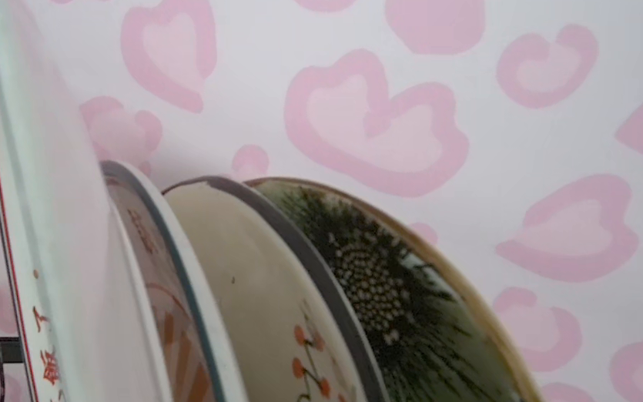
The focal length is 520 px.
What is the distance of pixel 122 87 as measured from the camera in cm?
30.9

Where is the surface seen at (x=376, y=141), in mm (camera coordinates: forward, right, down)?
(320, 27, -30)

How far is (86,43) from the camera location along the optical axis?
0.300 m

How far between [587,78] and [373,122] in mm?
98

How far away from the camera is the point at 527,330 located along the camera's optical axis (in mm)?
363

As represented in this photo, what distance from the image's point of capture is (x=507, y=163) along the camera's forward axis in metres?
0.324

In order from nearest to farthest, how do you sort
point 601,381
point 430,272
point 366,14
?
point 430,272 → point 366,14 → point 601,381

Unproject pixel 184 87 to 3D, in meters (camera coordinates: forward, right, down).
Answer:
(0.309, -0.083, -0.064)

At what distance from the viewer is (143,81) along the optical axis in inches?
12.14

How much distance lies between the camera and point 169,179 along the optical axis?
33.2 centimetres

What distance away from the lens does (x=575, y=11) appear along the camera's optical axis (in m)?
0.296

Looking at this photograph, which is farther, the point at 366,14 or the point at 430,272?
the point at 366,14

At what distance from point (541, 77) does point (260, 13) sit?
0.144 meters

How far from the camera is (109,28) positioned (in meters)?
0.297

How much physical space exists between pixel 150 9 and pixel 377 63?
12.9 cm

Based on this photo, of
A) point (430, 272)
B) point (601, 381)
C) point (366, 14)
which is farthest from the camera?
point (601, 381)

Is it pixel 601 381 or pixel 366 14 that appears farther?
pixel 601 381

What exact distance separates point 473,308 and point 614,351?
29.0 centimetres

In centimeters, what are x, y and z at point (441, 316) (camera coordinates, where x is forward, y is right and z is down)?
(12.4, 2.5, 2.4)

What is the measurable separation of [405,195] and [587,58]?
0.328ft

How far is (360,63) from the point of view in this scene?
305 mm

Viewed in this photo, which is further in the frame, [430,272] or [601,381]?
[601,381]

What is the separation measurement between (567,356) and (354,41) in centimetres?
22.7
